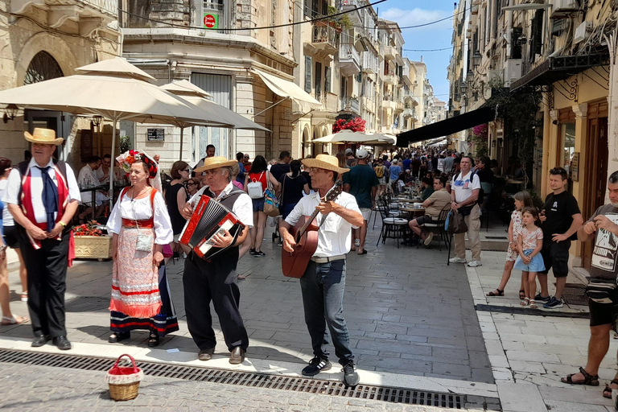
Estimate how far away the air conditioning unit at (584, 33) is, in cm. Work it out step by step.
Edge pixels: (573, 40), (592, 23)
Actual size ≈ 37.7 cm
Apparent size = √((592 - 573)² + (40 - 23)²) = 25 px
Focal length ≈ 620 px
Distance = focal length × actual size / apparent size = 620 × 37.7 / 25 = 935.0 cm
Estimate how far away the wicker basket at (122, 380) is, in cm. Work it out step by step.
Edge pixels: (124, 353), (124, 400)
Actual size ≈ 35.3 cm
Apparent size = 400 - 353 = 47 px
Distance = focal length × actual size / apparent size = 620 × 35.3 / 47 = 465.7 cm
